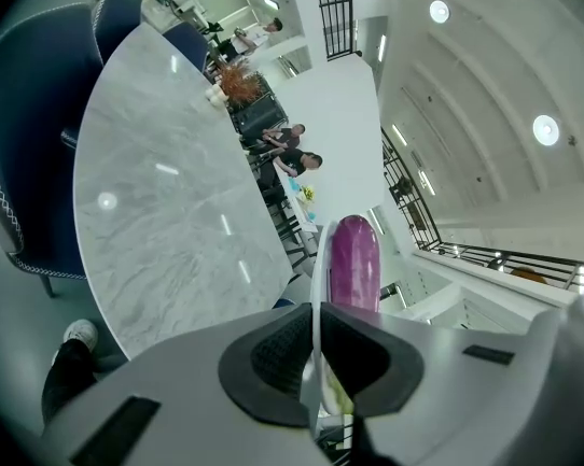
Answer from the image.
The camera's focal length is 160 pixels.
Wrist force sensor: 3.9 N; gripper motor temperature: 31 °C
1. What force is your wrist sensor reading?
My wrist force sensor is reading 3.9 N.
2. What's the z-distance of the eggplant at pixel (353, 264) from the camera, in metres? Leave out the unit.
0.14
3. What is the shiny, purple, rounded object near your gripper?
An eggplant
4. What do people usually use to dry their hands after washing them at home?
A towel
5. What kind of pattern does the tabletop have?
The tabletop has a pale grey, marble-like pattern with lighter veins.
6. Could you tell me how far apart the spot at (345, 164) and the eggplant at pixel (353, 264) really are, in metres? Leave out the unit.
3.39
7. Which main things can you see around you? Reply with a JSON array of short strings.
["table", "chairs", "eggplant", "people", "ceiling lights", "railing", "shoe"]
